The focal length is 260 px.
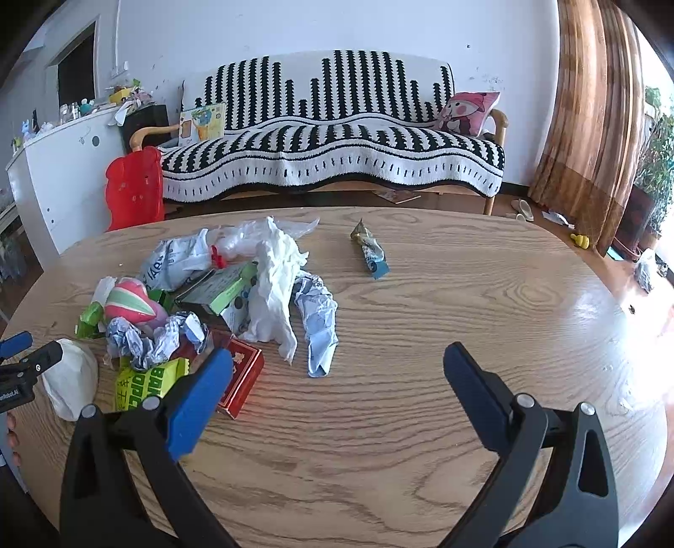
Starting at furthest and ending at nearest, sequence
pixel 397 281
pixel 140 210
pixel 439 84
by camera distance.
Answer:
pixel 439 84
pixel 140 210
pixel 397 281

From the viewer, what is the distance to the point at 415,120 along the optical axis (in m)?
1.141

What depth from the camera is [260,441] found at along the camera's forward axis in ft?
0.475

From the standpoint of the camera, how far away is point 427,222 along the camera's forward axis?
368 millimetres

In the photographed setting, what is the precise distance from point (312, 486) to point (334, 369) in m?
0.093

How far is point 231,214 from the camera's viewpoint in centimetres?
39.9

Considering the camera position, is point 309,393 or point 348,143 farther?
point 348,143

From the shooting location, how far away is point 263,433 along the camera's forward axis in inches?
5.90

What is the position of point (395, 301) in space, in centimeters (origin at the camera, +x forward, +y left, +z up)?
(24.7, -5.4, -2.4)

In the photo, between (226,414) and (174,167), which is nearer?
(226,414)

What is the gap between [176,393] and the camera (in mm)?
68

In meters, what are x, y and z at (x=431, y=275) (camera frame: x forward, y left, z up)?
(0.276, -0.103, 0.001)

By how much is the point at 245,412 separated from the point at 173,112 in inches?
73.51

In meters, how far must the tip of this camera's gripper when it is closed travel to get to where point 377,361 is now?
0.080

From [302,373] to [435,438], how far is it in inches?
4.38

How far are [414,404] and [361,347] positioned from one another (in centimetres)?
6.5

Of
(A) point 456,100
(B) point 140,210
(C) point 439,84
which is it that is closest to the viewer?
(B) point 140,210

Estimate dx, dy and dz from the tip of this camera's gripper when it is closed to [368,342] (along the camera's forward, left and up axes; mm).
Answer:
(81, -23, -18)

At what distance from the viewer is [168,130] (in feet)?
3.207

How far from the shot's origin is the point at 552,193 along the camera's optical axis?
1.391m

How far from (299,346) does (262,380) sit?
0.043 meters

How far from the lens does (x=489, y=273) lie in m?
0.276

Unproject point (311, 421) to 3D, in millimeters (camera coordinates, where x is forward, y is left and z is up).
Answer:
(159, 20, -100)

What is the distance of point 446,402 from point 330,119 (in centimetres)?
132.2

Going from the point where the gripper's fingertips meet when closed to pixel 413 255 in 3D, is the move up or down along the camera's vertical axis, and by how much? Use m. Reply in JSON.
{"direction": "up", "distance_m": 0.062}

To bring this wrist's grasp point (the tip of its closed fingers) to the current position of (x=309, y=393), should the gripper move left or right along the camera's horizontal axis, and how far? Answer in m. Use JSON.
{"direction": "left", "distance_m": 0.023}

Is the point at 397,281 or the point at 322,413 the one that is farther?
the point at 397,281
